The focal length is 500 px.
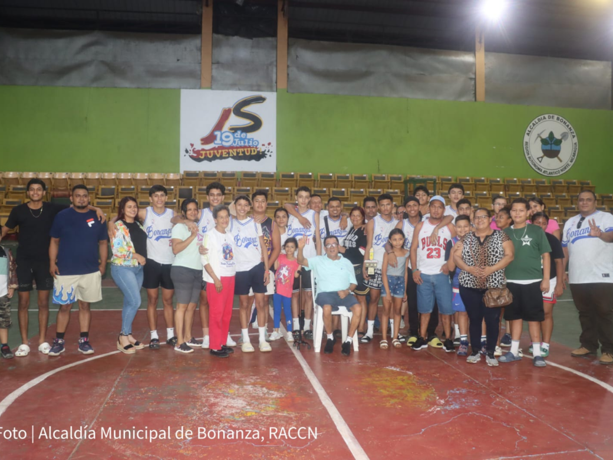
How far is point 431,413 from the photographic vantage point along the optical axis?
4113 mm

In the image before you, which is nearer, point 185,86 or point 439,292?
point 439,292

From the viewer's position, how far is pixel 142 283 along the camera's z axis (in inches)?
244

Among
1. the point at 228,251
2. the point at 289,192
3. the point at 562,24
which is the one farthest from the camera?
the point at 562,24

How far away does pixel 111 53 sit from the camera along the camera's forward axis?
17.3 meters

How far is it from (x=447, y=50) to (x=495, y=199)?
46.7 ft

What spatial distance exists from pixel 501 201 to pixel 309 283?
276 centimetres

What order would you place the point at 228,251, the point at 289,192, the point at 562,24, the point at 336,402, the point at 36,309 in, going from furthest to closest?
the point at 562,24
the point at 289,192
the point at 36,309
the point at 228,251
the point at 336,402

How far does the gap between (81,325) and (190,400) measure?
89.6 inches

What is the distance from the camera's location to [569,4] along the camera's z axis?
58.8 feet

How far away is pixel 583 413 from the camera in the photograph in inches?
163

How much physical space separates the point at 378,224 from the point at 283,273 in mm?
1435

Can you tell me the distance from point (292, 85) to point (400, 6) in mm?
4863

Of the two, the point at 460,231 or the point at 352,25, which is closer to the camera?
the point at 460,231

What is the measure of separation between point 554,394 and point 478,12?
17166 mm

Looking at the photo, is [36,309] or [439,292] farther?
[36,309]

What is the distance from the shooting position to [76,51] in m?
17.2

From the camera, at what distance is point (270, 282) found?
682cm

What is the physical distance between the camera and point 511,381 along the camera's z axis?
195 inches

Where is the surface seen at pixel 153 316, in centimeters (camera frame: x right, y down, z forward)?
(-188, 106, 612)

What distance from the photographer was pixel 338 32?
62.0 feet

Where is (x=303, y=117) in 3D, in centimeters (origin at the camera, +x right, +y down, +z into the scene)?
(-10, -406, 1791)

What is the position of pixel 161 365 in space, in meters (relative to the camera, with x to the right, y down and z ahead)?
(-1.57, 1.47, 5.39)
